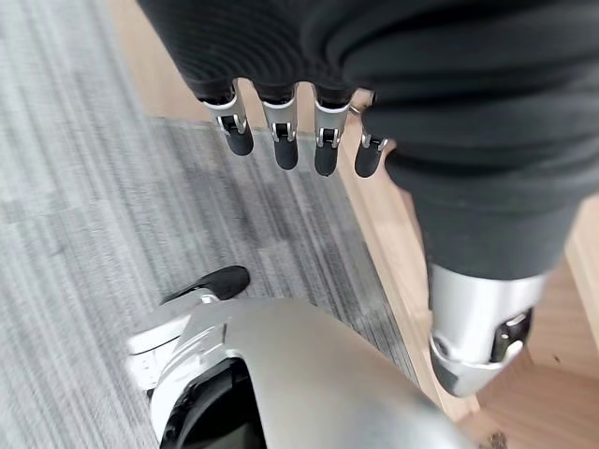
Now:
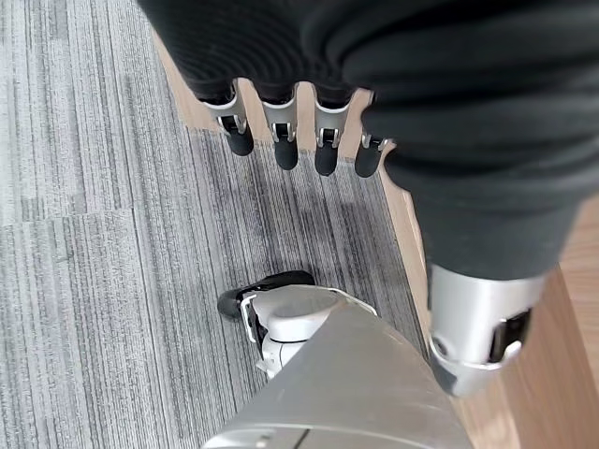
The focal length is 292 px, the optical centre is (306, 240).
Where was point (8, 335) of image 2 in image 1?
[22, 326]
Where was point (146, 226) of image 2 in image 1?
[127, 213]
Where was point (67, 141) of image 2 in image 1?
[30, 142]
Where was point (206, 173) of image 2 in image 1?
[172, 158]
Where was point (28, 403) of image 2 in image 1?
[55, 380]
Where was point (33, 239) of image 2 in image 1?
[23, 239]
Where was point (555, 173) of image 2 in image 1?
on the gripper
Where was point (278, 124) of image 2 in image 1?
on the gripper
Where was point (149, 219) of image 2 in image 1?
[128, 206]
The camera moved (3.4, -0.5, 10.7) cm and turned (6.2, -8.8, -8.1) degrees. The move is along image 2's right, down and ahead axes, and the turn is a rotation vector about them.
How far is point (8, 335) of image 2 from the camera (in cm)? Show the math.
Same point in image 1: (22, 326)
Lens distortion: small
Without the rotation = (22, 326) rotated by (-6.2, 8.8, 8.1) degrees = (82, 314)
Parallax in x = 82 - 8 = 74 px
Pixels from centre = 82 - 306 = -224 px
Depth = (focal length × move right - pixels from centre × move ahead) / parallax = (292 × 3.4 - (-224) × 10.7) / 74 = (992.8 - (-2396.8)) / 74 = 3389.6 / 74 = 45.8 cm
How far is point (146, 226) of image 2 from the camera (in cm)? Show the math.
Same point in image 1: (127, 213)
Lens distortion: small
Without the rotation = (127, 213) rotated by (-6.2, 8.8, 8.1) degrees = (188, 226)
Parallax in x = 188 - 146 = 42 px
Pixels from centre = 188 - 306 = -118 px
Depth = (focal length × move right - pixels from centre × move ahead) / parallax = (292 × 3.4 - (-118) × 10.7) / 42 = (992.8 - (-1262.6)) / 42 = 2255.4 / 42 = 53.7 cm
